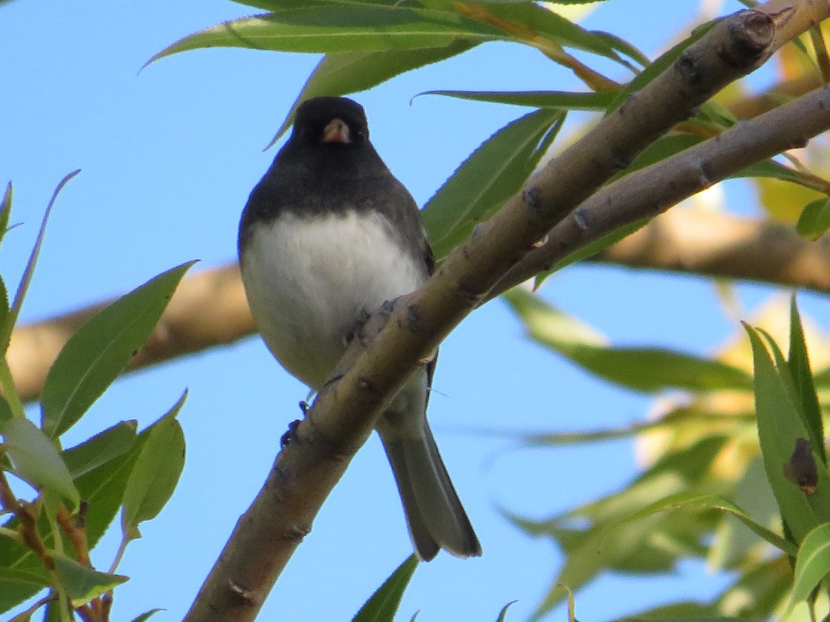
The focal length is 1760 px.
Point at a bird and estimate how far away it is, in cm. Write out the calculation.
Location: (344, 278)
Edges: (297, 109), (433, 557)
Apparent size = √((433 − 297)² + (557 − 109)²) = 468 px
Real size ≈ 15.4 cm
Depth = focal length × real size / apparent size = 1760 × 15.4 / 468 = 57.9 cm
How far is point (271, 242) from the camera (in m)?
0.564
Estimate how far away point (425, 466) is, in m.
0.620
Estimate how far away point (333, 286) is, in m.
0.562
